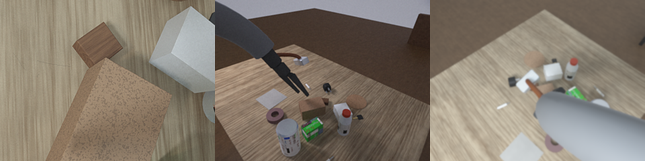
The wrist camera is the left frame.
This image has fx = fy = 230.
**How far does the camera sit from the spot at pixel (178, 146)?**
About 24.4 centimeters.

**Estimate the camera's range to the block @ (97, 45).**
It's about 20.6 centimeters away.

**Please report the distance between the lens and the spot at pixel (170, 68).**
Estimated at 23.6 centimeters.

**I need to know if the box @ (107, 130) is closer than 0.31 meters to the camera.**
yes

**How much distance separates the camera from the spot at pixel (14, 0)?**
It's 20.3 centimeters away.

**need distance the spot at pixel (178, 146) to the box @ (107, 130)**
About 11.8 centimeters apart.

